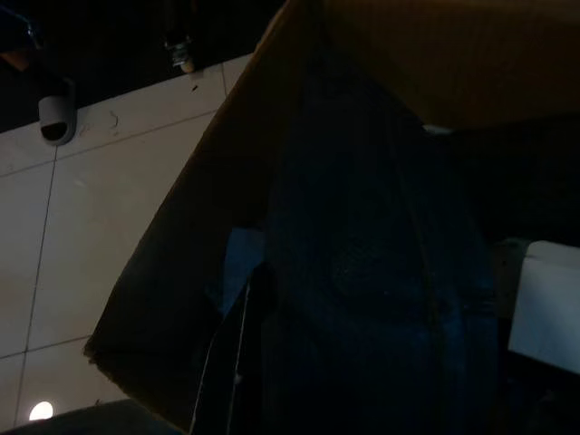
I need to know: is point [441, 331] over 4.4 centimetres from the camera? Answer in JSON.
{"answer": true}

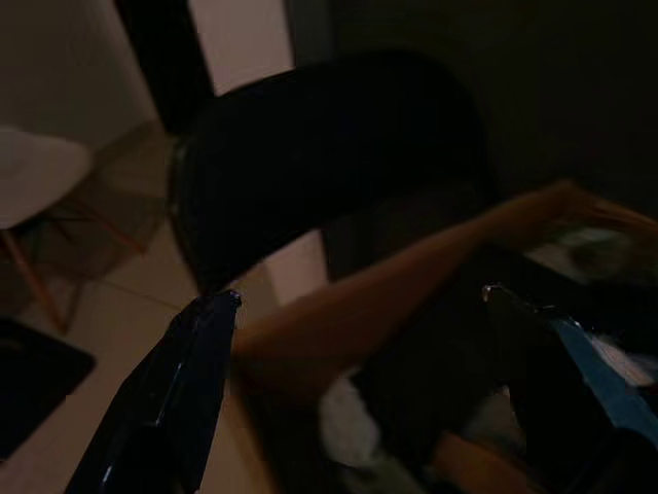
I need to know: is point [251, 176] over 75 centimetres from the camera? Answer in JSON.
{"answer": false}

